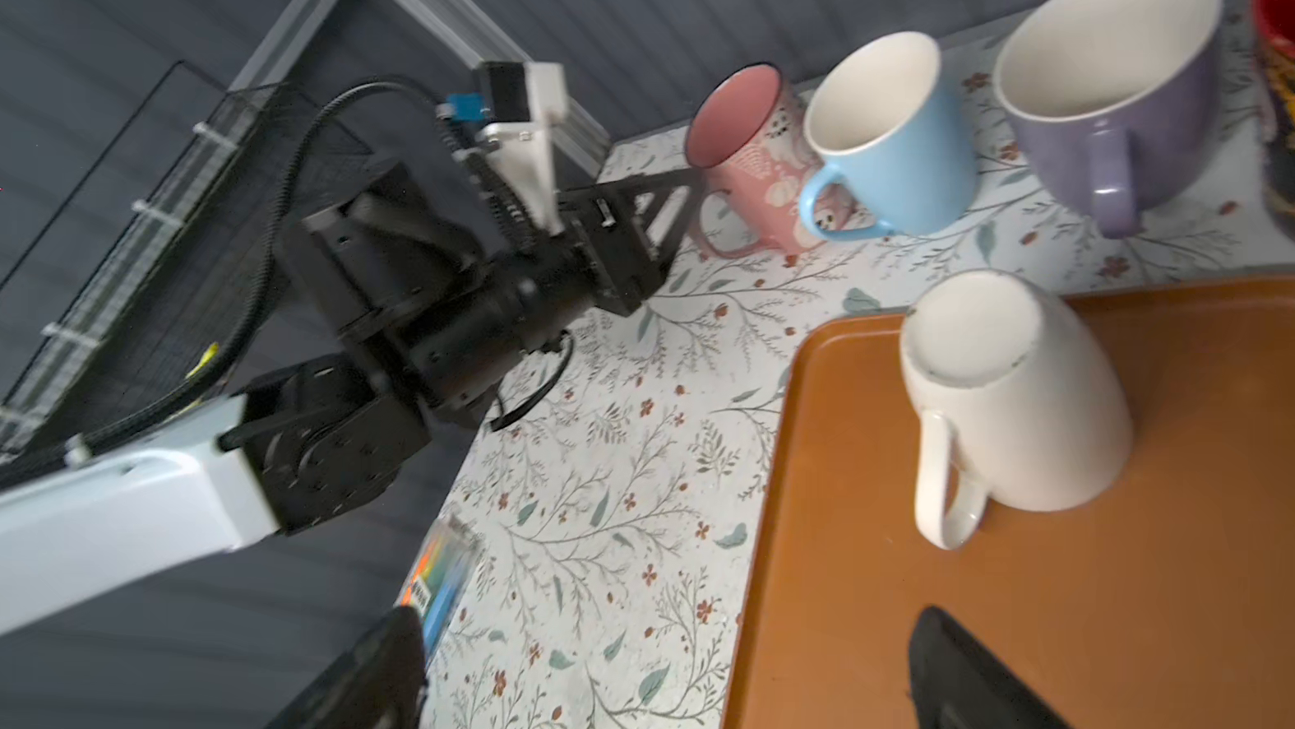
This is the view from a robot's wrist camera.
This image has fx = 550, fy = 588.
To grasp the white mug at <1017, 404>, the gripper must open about 9 centimeters.
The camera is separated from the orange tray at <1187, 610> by 22 centimeters.
